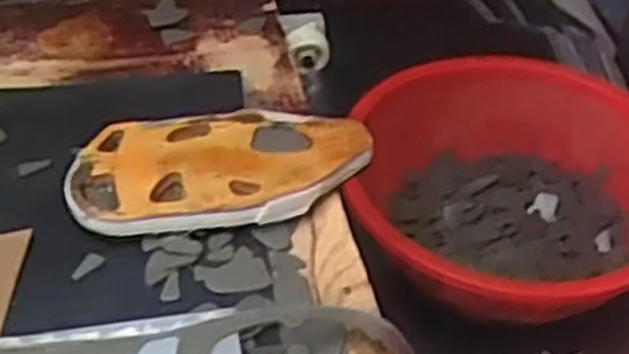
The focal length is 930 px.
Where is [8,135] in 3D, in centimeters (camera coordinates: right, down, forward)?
(-23.2, -3.1, 71.3)

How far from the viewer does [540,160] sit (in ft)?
3.850

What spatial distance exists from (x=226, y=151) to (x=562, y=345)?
524mm

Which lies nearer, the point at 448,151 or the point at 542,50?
the point at 448,151

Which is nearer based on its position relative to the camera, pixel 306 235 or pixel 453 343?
pixel 306 235

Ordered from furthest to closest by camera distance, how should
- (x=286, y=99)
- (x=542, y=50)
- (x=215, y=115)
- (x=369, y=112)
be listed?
(x=542, y=50)
(x=369, y=112)
(x=286, y=99)
(x=215, y=115)

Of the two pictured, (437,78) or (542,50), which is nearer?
(437,78)

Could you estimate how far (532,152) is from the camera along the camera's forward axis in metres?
1.182

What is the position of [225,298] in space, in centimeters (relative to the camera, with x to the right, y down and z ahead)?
(-5.8, 7.9, 60.9)

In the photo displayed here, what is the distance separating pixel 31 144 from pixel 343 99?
583 mm

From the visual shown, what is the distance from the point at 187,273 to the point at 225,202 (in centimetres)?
5.4

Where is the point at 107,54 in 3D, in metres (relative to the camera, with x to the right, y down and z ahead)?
(-0.175, -0.104, 0.794)

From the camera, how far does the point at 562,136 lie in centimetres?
116.6

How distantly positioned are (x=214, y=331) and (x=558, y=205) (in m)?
0.657

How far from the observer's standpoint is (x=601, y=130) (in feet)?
3.685

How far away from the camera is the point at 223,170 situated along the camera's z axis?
0.664m

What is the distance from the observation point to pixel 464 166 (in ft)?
3.858

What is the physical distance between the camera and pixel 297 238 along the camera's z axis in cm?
65.6

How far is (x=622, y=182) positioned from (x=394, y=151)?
277 millimetres

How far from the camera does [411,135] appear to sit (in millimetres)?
1155

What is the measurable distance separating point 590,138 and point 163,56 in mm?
581

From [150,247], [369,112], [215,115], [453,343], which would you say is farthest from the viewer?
[369,112]

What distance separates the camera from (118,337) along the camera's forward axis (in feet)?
1.758
